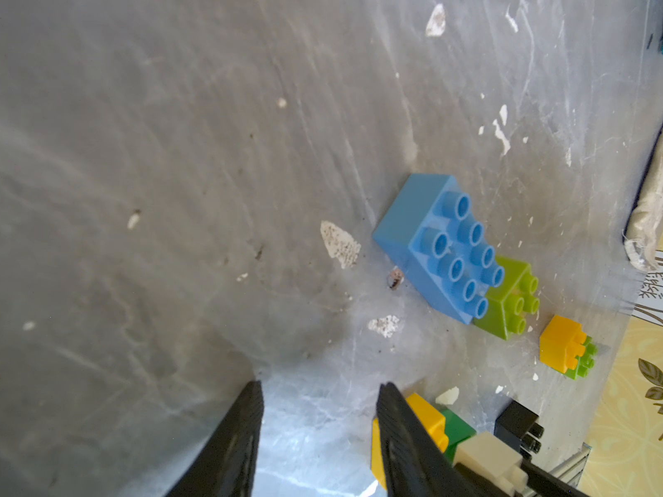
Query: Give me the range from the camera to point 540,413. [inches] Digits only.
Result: 12.5
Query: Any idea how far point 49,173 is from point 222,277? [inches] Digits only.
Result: 1.7
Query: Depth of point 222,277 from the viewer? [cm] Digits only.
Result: 8.0
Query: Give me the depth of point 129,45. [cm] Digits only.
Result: 5.7
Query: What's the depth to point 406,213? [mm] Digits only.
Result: 108
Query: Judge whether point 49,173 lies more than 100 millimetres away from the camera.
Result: no
